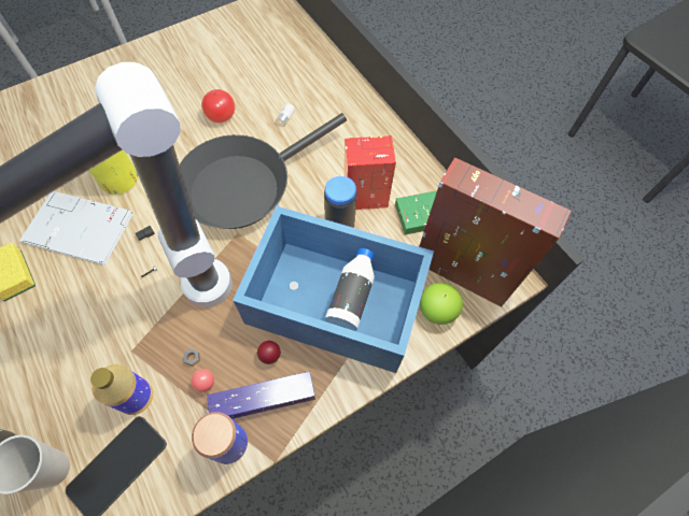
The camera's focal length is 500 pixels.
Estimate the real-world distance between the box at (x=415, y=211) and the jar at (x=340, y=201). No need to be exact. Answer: Roughly 195mm.
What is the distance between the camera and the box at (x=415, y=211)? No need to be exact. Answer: Roughly 1033mm.
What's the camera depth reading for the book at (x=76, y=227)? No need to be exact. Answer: Roughly 1021mm.
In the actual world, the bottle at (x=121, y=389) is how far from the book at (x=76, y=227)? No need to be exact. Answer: Roughly 420mm.
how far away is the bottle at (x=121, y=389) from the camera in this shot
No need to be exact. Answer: Roughly 773mm.
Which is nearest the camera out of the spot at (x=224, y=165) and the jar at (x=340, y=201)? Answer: The jar at (x=340, y=201).
